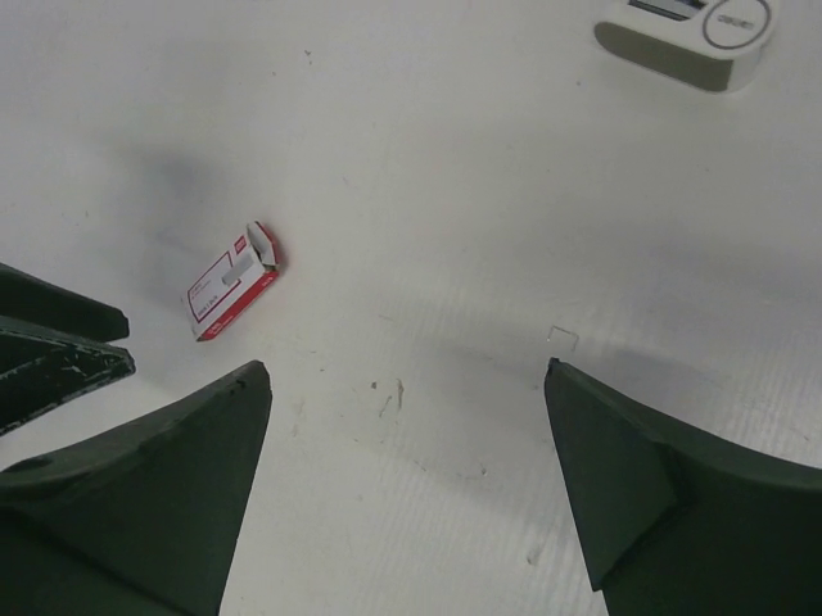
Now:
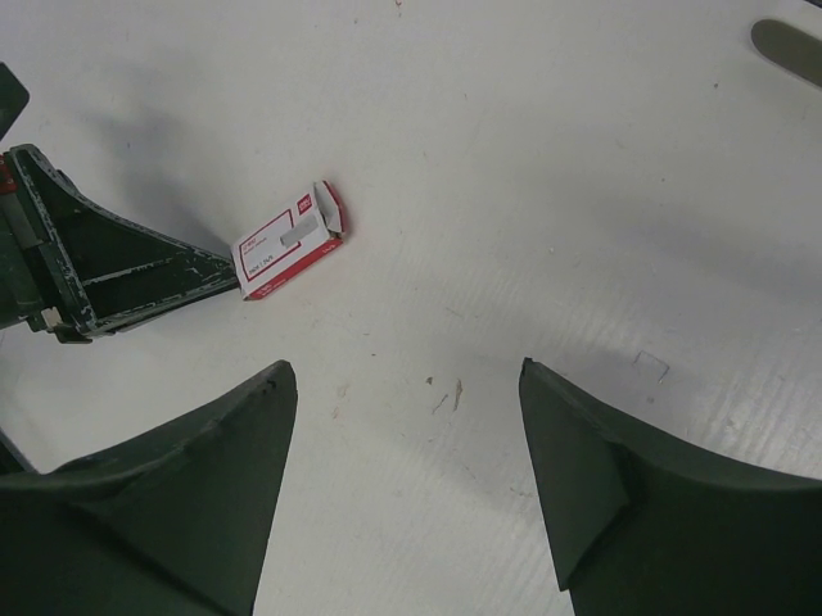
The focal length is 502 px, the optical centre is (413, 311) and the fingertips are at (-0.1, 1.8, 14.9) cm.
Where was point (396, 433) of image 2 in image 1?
[350, 440]
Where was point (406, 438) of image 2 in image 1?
[359, 443]
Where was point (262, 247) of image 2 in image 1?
[207, 289]
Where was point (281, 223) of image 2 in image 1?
[222, 265]
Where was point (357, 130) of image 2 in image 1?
[282, 171]
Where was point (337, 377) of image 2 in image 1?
[292, 396]
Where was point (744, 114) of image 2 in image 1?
[603, 103]
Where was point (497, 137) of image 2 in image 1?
[406, 155]
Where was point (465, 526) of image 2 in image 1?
[423, 518]
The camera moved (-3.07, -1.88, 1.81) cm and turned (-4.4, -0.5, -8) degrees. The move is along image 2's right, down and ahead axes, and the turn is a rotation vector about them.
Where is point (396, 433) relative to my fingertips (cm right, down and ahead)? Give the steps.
Match in image 1: (350, 440)
Lens distortion: small
Without the rotation = (350, 440) rotated by (4.4, 0.5, 8) degrees = (341, 390)
Disparity in x = 341 - 396 = -55 px
Pixels from centre = 341 - 413 = -72 px
Depth = (focal length * move right - pixels from centre * move ahead) / disparity = (502 * (-3.07) - (-72) * 1.81) / (-55) = (-1541.14 - (-130.32)) / (-55) = -1410.82 / (-55) = 25.7 cm
Right of the camera = (x - centre x) * depth / focal length = (396 - 413) * 25.7 / 502 = -0.9 cm
Down from the camera = (y - centre y) * depth / focal length = (433 - 311) * 25.7 / 502 = 6.2 cm
From the fingertips = (right, down, depth) - fingertips = (-0.9, 6.2, 25.7) - (-0.1, 1.8, 14.9) = (-0.8, 4.4, 10.8) cm
Between the fingers? no
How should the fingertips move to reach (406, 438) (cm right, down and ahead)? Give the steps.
Match in image 1: (359, 443)
Lens distortion: small
Without the rotation = (359, 443) rotated by (4.4, 0.5, 8) degrees = (349, 394)
Disparity in x = 349 - 406 = -57 px
Pixels from centre = 349 - 413 = -64 px
Depth = (focal length * move right - pixels from centre * move ahead) / disparity = (502 * (-3.07) - (-64) * 1.81) / (-57) = (-1541.14 - (-115.84)) / (-57) = -1425.3 / (-57) = 25.0 cm
Right of the camera = (x - centre x) * depth / focal length = (406 - 413) * 25.0 / 502 = -0.3 cm
Down from the camera = (y - centre y) * depth / focal length = (438 - 311) * 25.0 / 502 = 6.3 cm
From the fingertips = (right, down, depth) - fingertips = (-0.3, 6.3, 25.0) - (-0.1, 1.8, 14.9) = (-0.2, 4.5, 10.1) cm
Between the fingers? no
